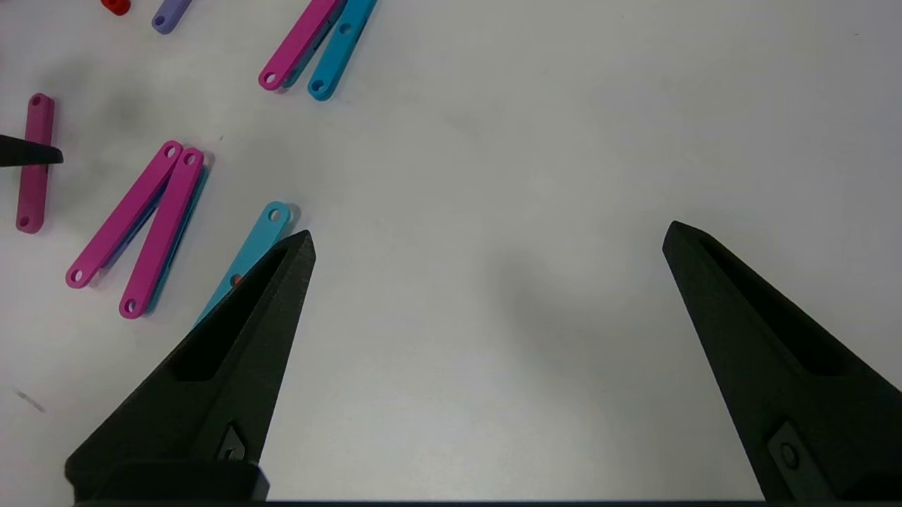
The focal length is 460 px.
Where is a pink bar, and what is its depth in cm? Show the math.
Pixel: (110, 234)
Endpoints: (72, 286), (180, 144)
Size in pixels = √((180 − 72)² + (286 − 144)²) = 178 px
Actual size ≈ 12.8 cm
Depth = focal length × actual size / size in pixels = 460 × 12.8 / 178 = 33.1 cm
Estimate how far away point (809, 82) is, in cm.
27.1
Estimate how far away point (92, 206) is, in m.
0.359
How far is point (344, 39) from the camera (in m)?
0.339
